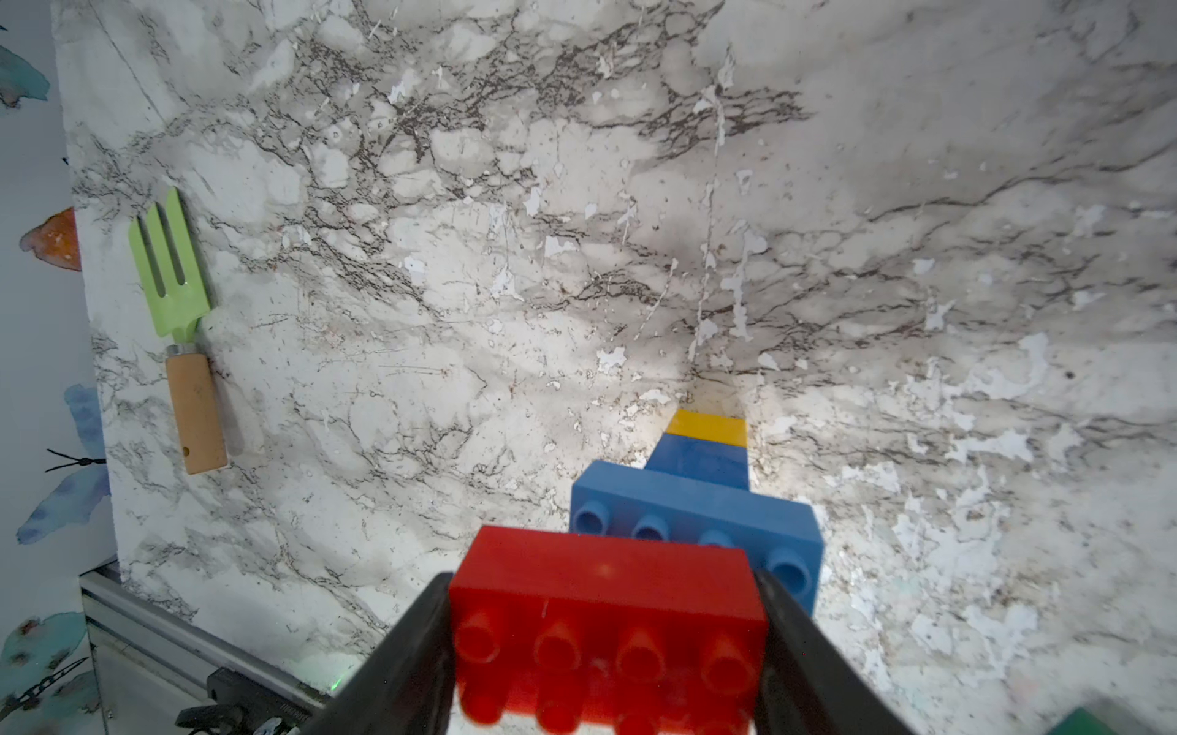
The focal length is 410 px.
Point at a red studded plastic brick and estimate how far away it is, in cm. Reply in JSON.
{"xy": [607, 631], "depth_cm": 7.0}
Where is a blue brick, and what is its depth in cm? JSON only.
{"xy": [643, 503], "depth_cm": 9.9}
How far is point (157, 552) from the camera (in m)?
0.373
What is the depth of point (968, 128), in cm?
15.1
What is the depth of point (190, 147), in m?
0.287
